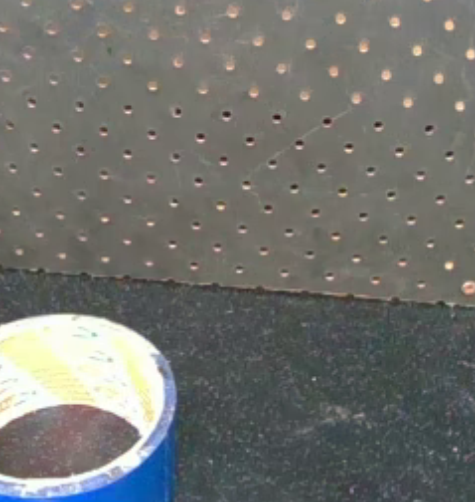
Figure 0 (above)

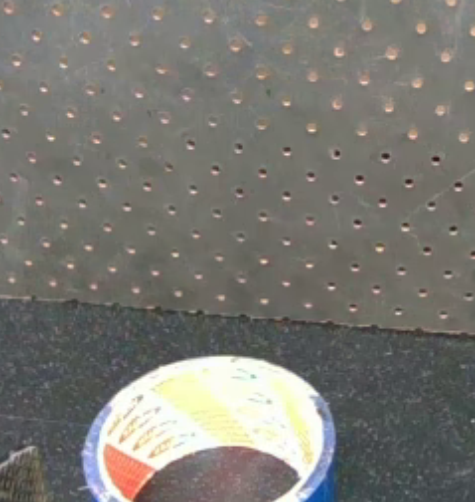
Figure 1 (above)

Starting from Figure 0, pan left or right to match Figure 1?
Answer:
left
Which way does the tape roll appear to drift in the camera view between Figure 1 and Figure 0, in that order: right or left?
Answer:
left
